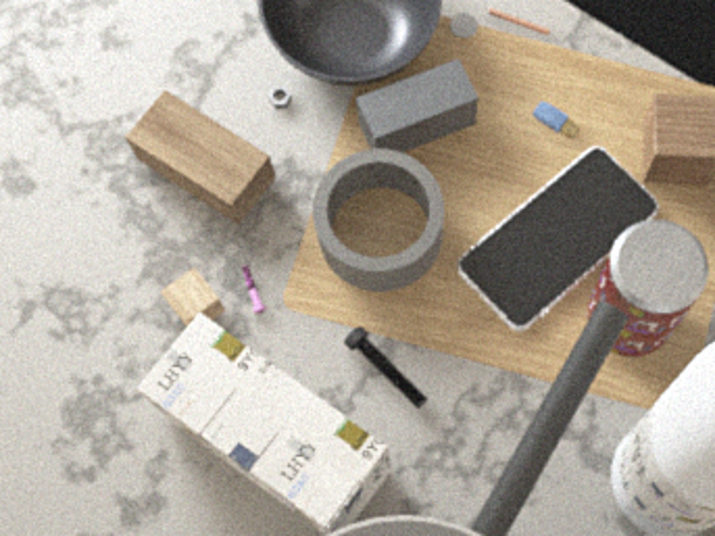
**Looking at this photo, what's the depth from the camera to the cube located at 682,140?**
Around 845 mm

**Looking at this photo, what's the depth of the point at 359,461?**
Around 741 mm

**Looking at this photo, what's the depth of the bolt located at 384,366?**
Around 841 mm

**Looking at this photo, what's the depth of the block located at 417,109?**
Around 873 mm

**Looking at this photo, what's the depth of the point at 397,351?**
Around 858 mm

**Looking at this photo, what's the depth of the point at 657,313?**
Around 736 mm

